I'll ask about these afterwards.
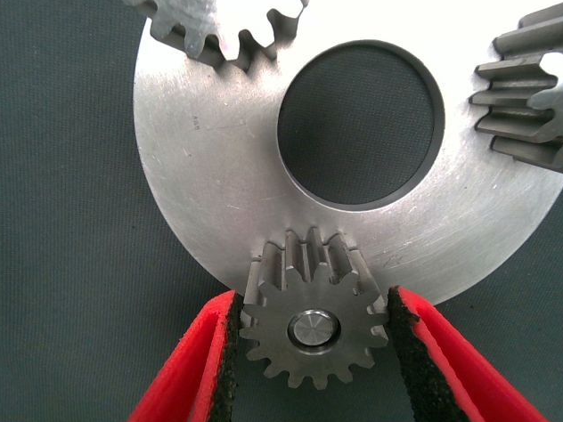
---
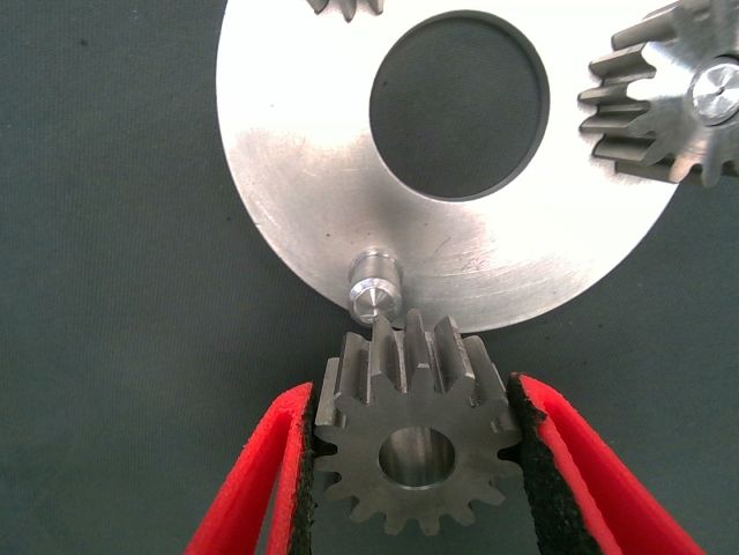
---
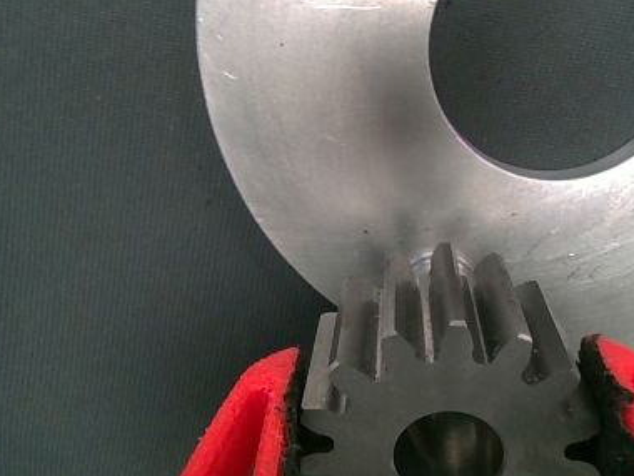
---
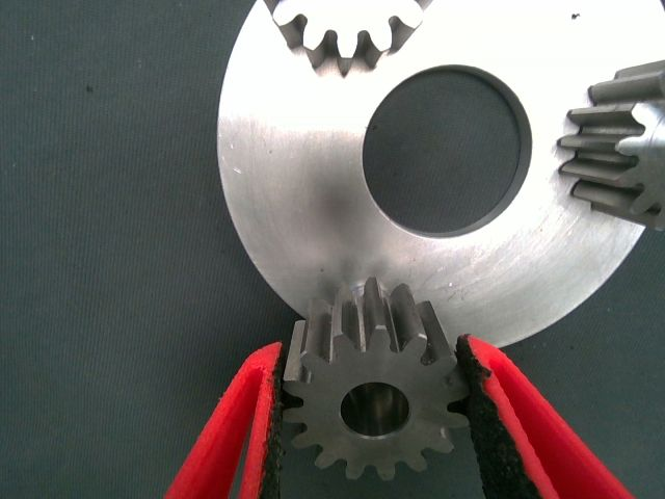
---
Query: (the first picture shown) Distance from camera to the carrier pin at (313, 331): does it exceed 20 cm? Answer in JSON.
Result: {"estimate": false}
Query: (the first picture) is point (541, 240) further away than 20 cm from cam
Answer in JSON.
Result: {"estimate": false}
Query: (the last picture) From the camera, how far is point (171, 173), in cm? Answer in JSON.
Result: {"estimate_cm": 13}
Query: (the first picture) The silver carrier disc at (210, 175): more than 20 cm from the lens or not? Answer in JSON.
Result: {"estimate": false}
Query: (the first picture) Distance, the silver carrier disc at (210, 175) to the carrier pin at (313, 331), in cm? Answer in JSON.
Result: {"estimate_cm": 6}
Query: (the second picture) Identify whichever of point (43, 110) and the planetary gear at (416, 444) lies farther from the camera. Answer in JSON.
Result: {"estimate": "point (43, 110)"}
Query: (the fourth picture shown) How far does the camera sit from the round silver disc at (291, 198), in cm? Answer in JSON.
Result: {"estimate_cm": 12}
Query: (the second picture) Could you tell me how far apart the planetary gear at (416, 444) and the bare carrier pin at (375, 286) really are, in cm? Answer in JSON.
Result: {"estimate_cm": 4}
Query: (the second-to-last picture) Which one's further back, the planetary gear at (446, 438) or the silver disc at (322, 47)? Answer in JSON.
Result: {"estimate": "silver disc"}
